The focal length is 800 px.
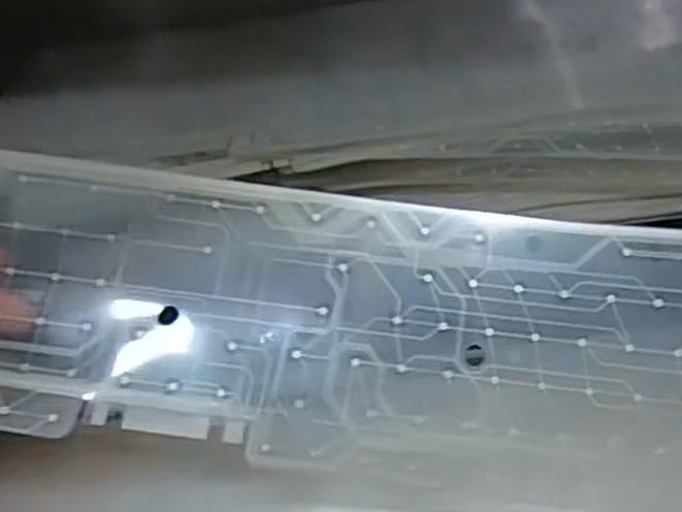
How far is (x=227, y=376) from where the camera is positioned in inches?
13.17

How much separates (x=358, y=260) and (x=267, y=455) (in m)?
0.08

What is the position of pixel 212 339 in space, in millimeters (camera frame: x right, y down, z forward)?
(-49, 33, 339)

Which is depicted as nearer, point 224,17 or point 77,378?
point 77,378

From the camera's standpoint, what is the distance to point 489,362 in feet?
1.04

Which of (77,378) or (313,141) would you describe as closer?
(77,378)

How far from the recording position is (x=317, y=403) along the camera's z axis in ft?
1.07

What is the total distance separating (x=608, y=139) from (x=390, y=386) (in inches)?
6.48

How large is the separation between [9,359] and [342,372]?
0.13 m

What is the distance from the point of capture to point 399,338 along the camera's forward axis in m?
0.33

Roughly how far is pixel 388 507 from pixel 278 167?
0.588ft

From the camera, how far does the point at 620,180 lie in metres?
0.39

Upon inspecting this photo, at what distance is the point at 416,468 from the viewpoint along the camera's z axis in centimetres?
32.2

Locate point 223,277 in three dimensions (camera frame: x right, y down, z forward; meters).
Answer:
(-0.046, 0.008, 0.347)

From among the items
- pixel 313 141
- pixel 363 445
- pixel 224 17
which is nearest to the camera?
pixel 363 445

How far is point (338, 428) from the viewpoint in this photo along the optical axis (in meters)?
0.32

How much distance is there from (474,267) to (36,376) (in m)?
0.18

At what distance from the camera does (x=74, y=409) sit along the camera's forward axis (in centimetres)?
34.0

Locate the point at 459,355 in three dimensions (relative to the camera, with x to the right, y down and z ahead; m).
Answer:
(0.049, 0.040, 0.320)

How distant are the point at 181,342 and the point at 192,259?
35 millimetres

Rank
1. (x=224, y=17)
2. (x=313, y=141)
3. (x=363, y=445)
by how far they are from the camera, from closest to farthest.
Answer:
(x=363, y=445) < (x=313, y=141) < (x=224, y=17)

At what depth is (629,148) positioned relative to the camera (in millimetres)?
373
